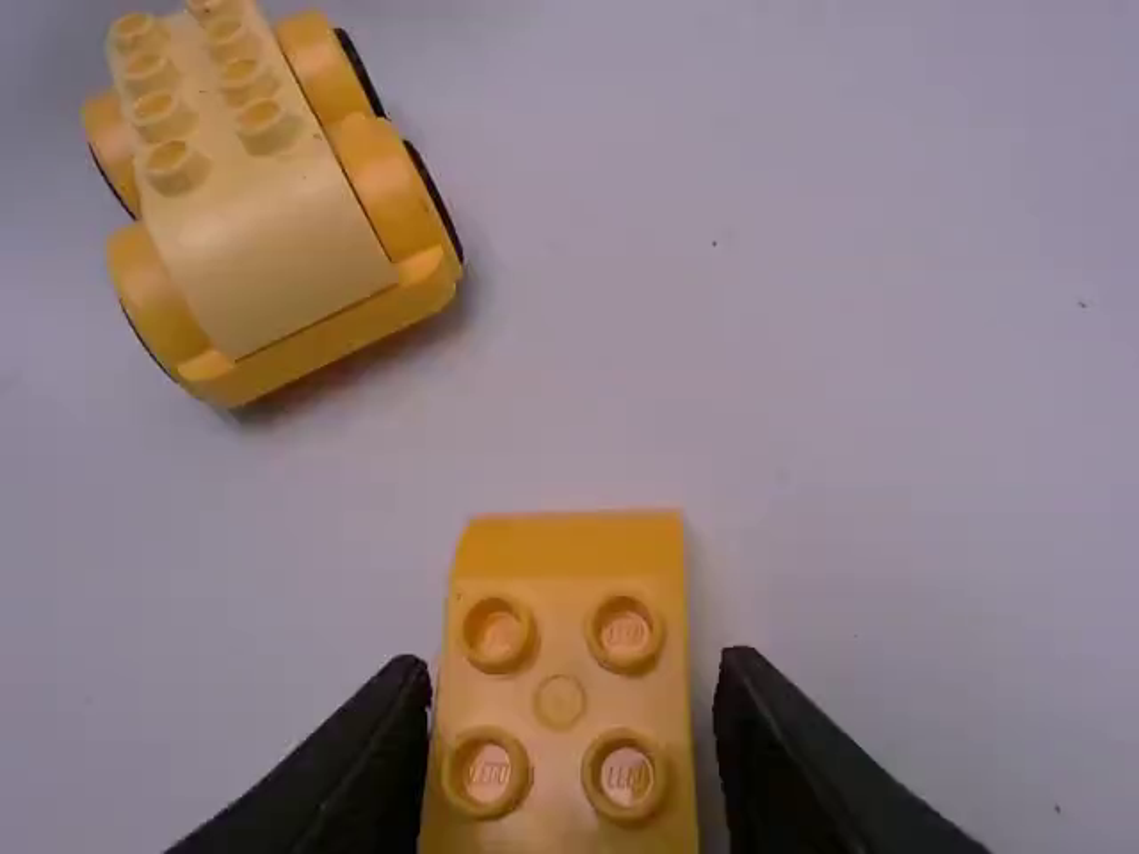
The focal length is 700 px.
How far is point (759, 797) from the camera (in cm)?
7.7
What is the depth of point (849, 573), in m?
0.107
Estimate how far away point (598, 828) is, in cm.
7.8
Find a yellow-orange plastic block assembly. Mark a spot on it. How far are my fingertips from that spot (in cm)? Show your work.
Where the fingertips would meet: pixel (576, 691), depth: about 9.5 cm
Yellow-orange plastic block assembly: pixel (563, 719), depth: about 8.5 cm
Forward = object depth - fingertip depth = 8.5 - 9.5 = -1.0 cm
Right of the fingertips: about -0.2 cm
Down from the fingertips: about 0.0 cm
Total distance = sqrt(forward^2 + right^2 + down^2) = sqrt((-1.0)^2 + (-0.2)^2 + 0.0^2) = 1.0 cm
